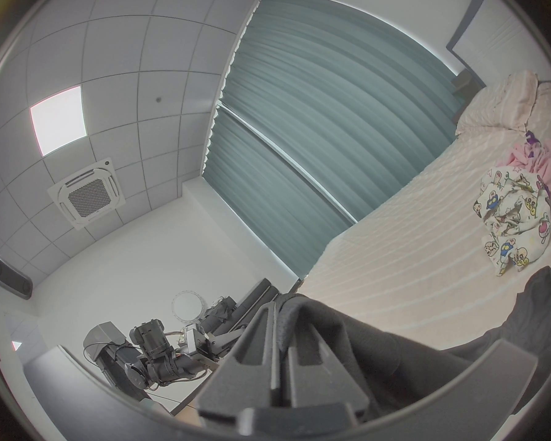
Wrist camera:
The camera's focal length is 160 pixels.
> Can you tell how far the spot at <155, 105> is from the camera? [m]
approx. 1.380 m
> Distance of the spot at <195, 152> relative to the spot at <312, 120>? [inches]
approx. 84.3 in
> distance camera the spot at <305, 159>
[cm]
approx. 176.1 cm
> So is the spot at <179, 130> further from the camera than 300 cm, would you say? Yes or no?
no
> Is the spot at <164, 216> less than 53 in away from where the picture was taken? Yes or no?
no
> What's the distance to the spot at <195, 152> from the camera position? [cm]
approx. 257.6 cm
